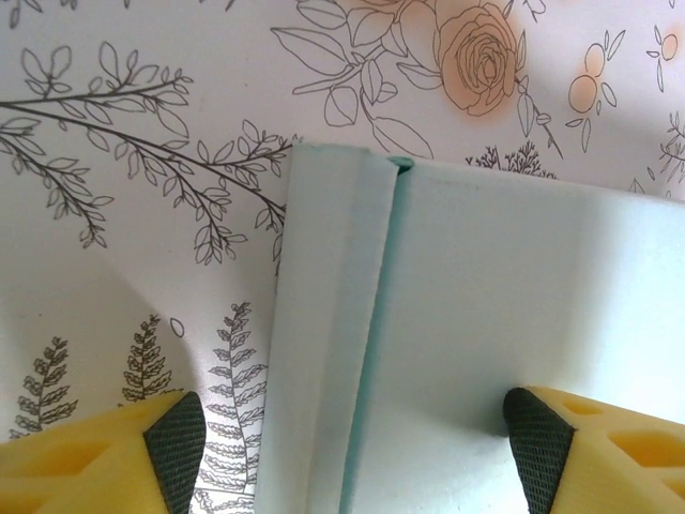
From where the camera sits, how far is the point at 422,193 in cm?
7.5

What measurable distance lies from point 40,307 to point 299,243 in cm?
5.2

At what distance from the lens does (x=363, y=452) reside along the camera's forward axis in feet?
0.254

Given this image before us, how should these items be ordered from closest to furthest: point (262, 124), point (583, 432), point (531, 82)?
point (583, 432), point (262, 124), point (531, 82)

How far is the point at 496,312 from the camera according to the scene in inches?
3.27

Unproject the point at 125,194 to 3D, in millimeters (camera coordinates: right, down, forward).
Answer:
(-44, -13, 82)

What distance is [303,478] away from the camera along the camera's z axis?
7.6 centimetres

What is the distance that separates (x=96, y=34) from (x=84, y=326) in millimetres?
56

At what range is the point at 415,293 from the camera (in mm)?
76

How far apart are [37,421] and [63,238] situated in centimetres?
4.0

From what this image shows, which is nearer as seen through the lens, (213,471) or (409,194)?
(409,194)

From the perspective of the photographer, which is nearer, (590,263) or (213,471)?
(590,263)

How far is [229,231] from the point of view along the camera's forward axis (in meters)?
0.093

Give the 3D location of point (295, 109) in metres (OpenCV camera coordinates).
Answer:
(-0.011, -0.033, 0.092)

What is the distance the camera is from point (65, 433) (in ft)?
0.237

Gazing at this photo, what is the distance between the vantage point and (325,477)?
7.6 centimetres

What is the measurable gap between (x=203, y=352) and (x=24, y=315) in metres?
0.036
